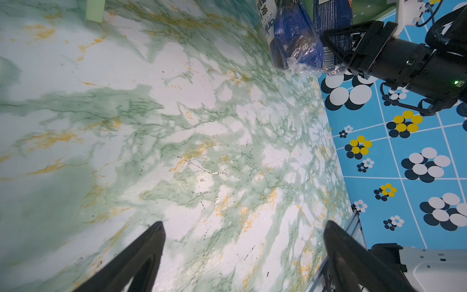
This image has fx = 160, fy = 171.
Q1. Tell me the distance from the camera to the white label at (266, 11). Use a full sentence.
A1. In camera coordinates, the white label at (266, 11) has a depth of 169 mm.

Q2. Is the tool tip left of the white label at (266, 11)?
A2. Yes.

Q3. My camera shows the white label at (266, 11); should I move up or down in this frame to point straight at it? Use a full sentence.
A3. From the wrist cam's viewpoint, getting the tool on the white label at (266, 11) means going up.

